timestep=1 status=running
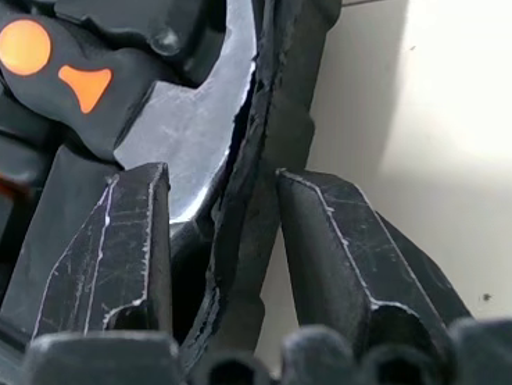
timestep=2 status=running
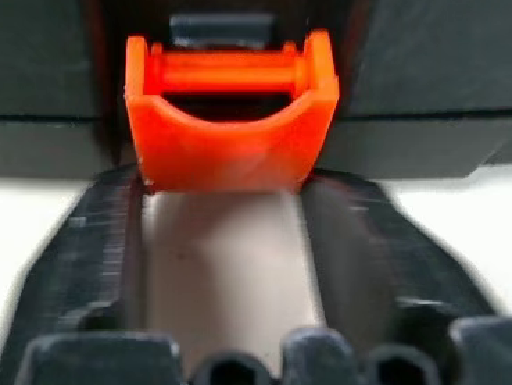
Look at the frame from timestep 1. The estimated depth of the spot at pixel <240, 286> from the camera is 11.0cm.
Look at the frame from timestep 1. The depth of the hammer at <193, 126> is 12.5cm.
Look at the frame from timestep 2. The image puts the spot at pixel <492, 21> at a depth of 7.4cm.
